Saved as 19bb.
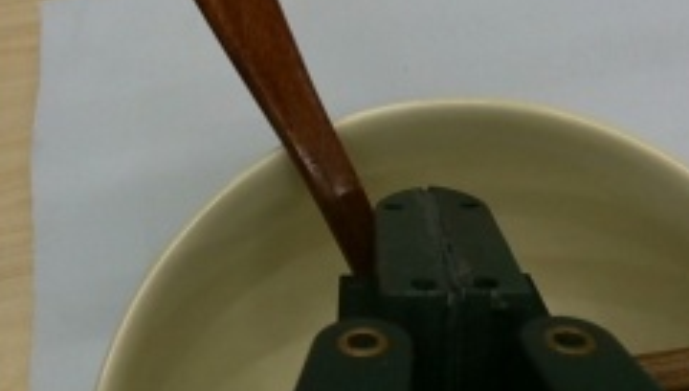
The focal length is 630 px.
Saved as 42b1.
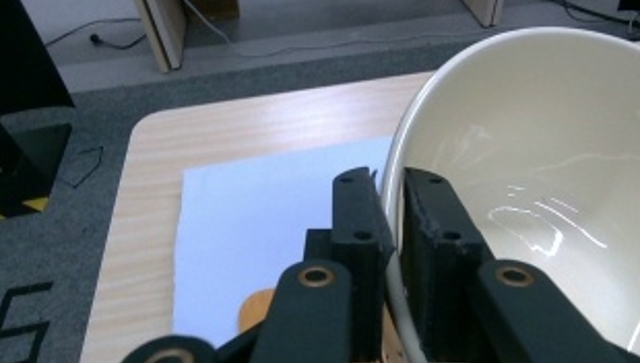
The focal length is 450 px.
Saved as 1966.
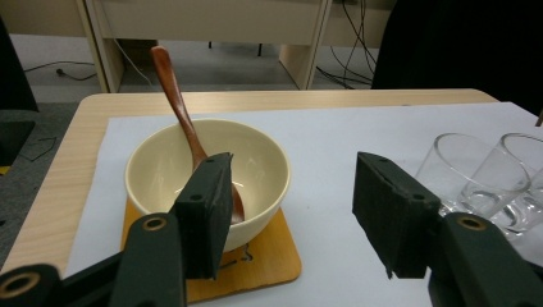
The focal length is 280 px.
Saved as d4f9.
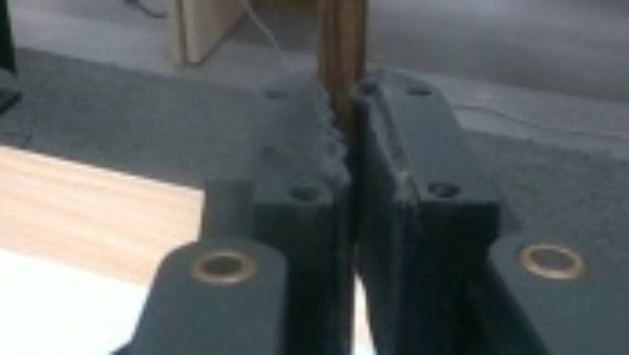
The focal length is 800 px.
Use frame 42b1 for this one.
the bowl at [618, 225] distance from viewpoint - 0.132 m
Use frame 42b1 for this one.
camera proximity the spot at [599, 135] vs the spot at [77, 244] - The spot at [599, 135]
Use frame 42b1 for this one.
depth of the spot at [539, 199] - 0.140 m
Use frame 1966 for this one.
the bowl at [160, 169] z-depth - 0.237 m
